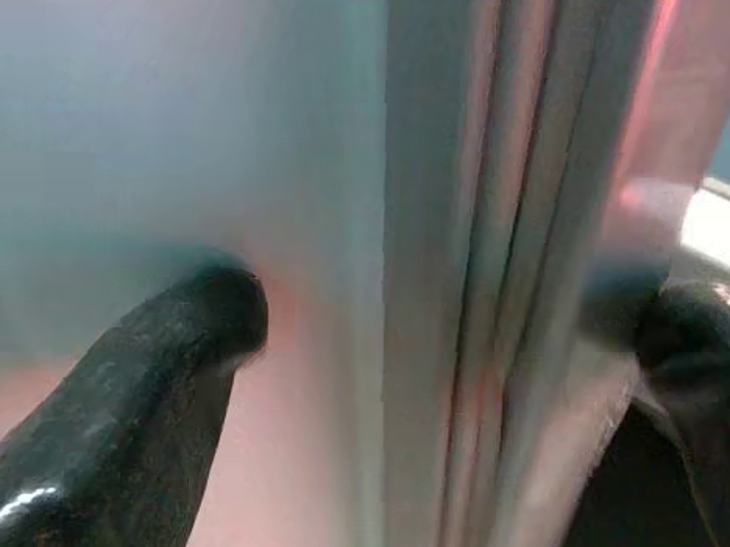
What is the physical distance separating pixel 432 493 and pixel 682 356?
0.176 ft

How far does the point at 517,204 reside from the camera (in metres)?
0.08

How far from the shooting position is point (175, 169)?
91 mm

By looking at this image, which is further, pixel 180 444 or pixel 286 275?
pixel 286 275

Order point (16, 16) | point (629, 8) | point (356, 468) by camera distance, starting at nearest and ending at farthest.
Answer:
point (629, 8)
point (16, 16)
point (356, 468)

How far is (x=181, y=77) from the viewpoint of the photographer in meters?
0.08

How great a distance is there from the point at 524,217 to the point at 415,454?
0.05 metres

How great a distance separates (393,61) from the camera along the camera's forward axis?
0.226ft

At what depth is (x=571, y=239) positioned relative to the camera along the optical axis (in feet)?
0.26

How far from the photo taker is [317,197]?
8.6 centimetres

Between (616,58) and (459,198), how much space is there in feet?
0.07

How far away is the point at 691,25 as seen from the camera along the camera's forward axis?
0.07m

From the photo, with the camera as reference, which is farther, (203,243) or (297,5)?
(203,243)

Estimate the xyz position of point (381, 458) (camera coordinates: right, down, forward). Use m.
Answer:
(0.003, 0.035, 0.119)

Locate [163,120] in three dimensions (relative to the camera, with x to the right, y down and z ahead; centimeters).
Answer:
(-2.8, -2.1, 8.7)

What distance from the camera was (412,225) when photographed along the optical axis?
0.265ft

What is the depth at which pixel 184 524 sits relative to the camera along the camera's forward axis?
0.08 meters

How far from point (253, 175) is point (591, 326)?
0.05 m

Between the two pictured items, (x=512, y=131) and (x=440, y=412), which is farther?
(x=440, y=412)

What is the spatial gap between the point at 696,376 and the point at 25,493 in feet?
0.26

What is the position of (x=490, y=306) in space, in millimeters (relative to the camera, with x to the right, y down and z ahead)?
(17, 5, 86)

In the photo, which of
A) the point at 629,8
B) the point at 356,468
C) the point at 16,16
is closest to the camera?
the point at 629,8
